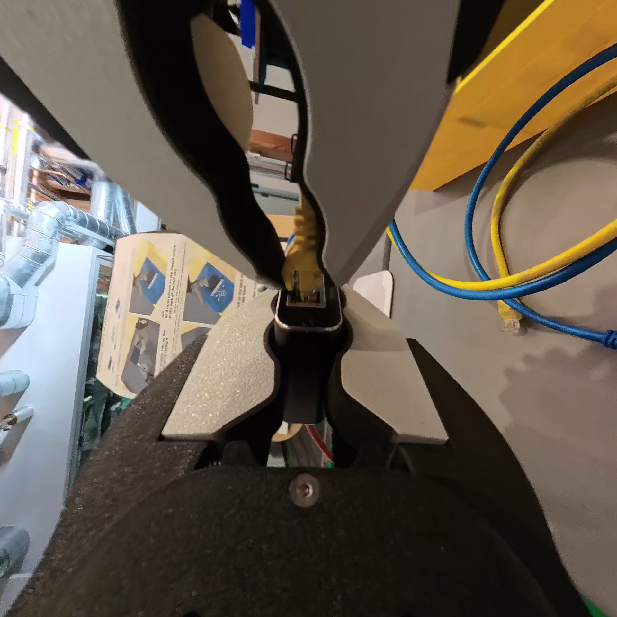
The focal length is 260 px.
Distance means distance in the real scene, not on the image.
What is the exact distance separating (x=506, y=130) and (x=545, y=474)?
265mm

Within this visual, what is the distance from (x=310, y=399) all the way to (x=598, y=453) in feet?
0.634

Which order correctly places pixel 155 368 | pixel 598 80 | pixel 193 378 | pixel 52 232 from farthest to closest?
pixel 52 232 → pixel 155 368 → pixel 598 80 → pixel 193 378

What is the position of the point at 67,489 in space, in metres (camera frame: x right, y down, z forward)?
(-2.180, 1.636, 2.343)

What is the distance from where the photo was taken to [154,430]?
6.3cm

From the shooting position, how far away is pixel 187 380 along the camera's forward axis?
76mm

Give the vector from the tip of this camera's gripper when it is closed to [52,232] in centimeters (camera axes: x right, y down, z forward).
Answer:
(-214.8, -63.2, 202.7)

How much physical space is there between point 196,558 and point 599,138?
0.299 m

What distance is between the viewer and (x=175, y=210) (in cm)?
5.8

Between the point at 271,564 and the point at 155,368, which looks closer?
the point at 271,564

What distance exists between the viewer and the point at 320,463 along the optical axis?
9.778 ft

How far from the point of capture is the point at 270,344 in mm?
97

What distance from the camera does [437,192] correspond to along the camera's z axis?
335 millimetres

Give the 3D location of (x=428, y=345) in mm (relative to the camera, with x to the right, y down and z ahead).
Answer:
(148, 46, 320)

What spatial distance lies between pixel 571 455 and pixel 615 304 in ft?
0.331

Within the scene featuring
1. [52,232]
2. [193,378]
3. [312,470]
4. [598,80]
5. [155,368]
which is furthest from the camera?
[52,232]

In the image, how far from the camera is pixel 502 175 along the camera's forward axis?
245 millimetres

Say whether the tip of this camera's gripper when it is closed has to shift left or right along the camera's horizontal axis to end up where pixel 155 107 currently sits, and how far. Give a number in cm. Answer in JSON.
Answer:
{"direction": "left", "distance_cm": 2.4}

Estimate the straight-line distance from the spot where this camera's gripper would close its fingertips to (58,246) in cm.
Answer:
308.1

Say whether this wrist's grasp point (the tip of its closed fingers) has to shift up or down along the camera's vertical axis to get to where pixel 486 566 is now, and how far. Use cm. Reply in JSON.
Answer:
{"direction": "down", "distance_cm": 4.9}

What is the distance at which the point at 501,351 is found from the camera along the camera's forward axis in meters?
0.227

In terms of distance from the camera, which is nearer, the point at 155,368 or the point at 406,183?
the point at 406,183

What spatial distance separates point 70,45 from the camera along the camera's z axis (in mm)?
37

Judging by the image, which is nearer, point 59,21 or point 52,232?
point 59,21

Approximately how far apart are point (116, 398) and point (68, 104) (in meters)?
4.837

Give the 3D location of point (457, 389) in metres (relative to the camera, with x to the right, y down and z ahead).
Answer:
(0.043, 0.024, 0.075)

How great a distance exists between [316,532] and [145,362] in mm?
475
